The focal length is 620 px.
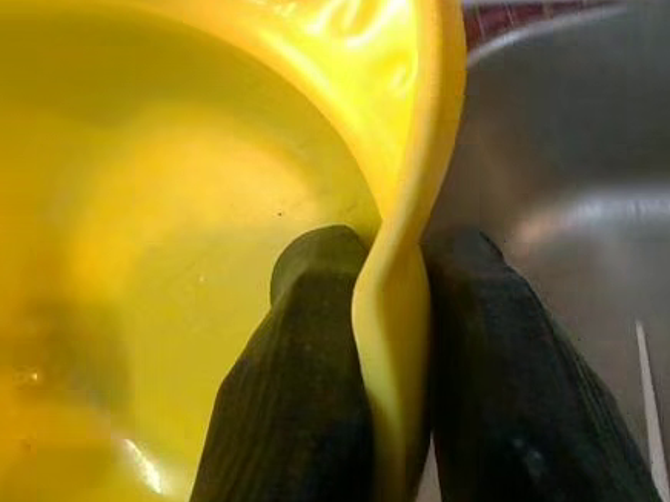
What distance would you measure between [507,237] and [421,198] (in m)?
0.344

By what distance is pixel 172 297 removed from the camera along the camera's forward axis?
122 millimetres

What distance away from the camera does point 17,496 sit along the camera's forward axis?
0.128m

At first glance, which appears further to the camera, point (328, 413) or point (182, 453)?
point (182, 453)

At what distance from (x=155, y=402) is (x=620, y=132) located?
293mm

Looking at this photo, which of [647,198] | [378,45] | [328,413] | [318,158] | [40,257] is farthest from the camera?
[647,198]

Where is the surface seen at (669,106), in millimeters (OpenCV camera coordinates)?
(167, -72, 304)

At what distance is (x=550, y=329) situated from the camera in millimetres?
67

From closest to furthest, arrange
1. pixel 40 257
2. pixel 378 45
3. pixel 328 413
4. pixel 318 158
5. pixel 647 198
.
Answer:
pixel 328 413
pixel 378 45
pixel 318 158
pixel 40 257
pixel 647 198

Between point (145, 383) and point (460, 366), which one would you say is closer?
point (460, 366)

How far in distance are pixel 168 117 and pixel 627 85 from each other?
0.886 ft

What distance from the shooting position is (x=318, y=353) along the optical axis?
0.204 feet

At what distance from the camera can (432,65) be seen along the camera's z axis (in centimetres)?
6.1

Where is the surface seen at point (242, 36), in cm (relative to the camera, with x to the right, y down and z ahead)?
(-1.3, -3.1, 8.6)

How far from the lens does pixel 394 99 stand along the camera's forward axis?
0.258ft

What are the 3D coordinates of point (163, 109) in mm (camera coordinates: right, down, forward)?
(-30, -25, 105)

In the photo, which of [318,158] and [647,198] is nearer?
[318,158]

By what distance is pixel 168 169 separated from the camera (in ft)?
0.374

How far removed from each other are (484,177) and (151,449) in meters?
0.282

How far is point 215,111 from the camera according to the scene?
0.103 m

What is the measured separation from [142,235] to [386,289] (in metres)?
0.074

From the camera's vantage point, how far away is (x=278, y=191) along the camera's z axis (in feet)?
0.354

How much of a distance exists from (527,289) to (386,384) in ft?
0.073
